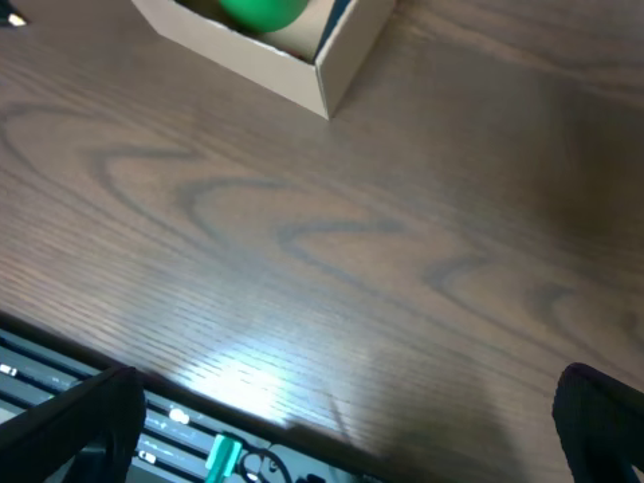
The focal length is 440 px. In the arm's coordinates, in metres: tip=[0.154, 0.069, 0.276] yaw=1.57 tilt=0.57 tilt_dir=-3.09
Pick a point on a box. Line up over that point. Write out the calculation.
Box: at (313, 82)
Spot straight below the gripper: (358, 326)
Error right in the image ≈ -0.035 m
Error up in the image ≈ 0.190 m
Image right, in the arm's axes = (cos(yaw), sin(yaw)) = (cos(1.57), sin(1.57)) = (0.001, 1.000)
Image up, in the arm's axes = (-sin(yaw), cos(yaw)) = (-1.000, 0.001)
Move = error right · image right + error up · image up = -0.035 · (0.001, 1.000) + 0.190 · (-1.000, 0.001) = (-0.190, -0.035) m
Goal = tip + move = (0.154, 0.069) + (-0.190, -0.035) = (-0.036, 0.034) m
Distance to move = √((-0.190)² + (-0.035)²) = 0.193 m
Lined up already (within 0.02 m)? 0.193 ≥ 0.02, so no
